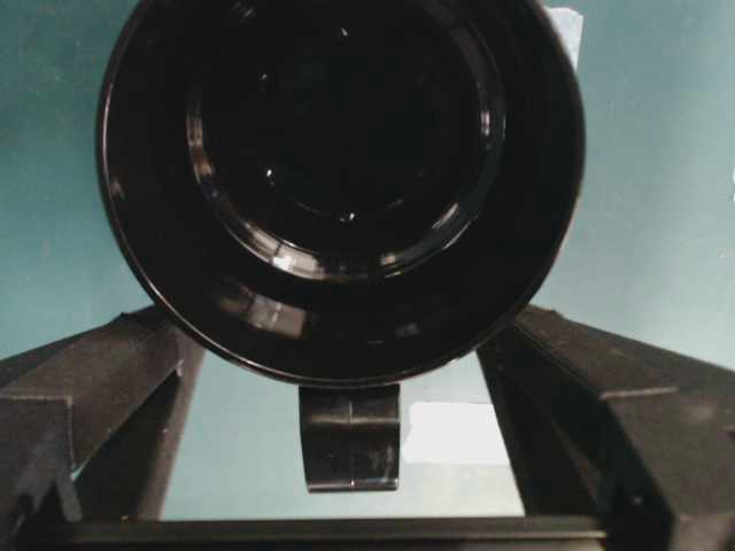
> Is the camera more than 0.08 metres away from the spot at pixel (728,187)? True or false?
true
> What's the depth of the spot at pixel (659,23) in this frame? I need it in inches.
6.4 inches from the camera.
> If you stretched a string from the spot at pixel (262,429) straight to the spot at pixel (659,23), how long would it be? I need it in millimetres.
Approximately 144 millimetres.
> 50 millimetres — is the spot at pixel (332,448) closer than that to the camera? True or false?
false
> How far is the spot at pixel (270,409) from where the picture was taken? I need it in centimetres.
I'd estimate 20.4 centimetres.
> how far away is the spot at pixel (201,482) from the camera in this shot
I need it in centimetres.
Roughly 21.1 centimetres.
